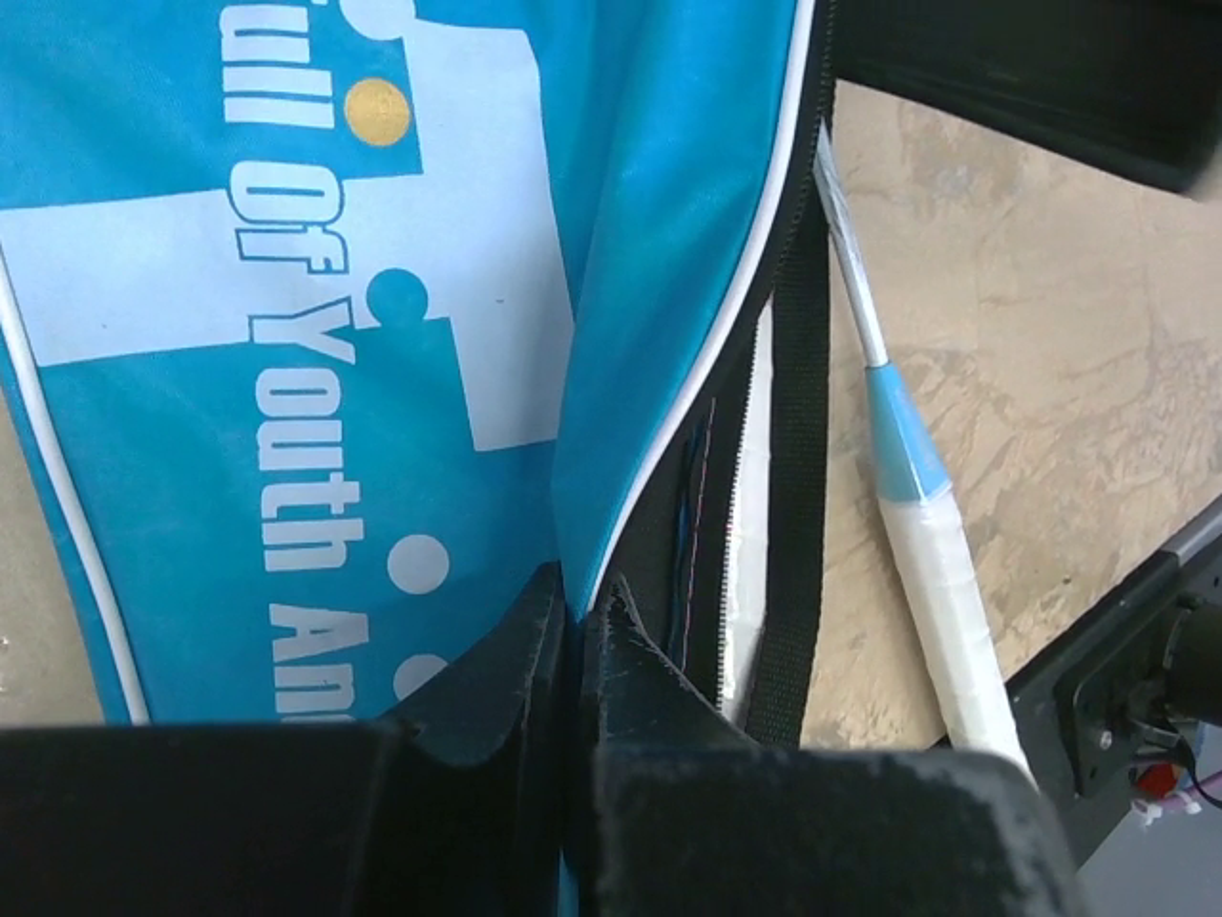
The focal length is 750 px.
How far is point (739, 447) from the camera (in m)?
0.21
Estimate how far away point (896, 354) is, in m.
0.28
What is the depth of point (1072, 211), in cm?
32.9
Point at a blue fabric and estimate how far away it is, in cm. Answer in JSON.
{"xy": [294, 224], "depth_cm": 14.0}
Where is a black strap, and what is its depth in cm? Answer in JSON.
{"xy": [799, 300], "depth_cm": 23.3}
